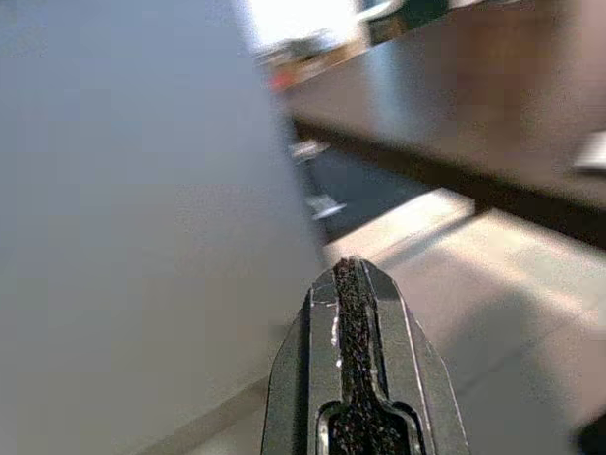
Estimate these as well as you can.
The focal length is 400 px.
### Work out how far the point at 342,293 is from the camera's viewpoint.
Close to 87 mm.

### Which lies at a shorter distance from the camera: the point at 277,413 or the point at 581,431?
Should be the point at 277,413.

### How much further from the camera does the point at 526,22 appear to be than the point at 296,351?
Close to 757 mm.

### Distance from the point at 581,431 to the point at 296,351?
987 mm or so.

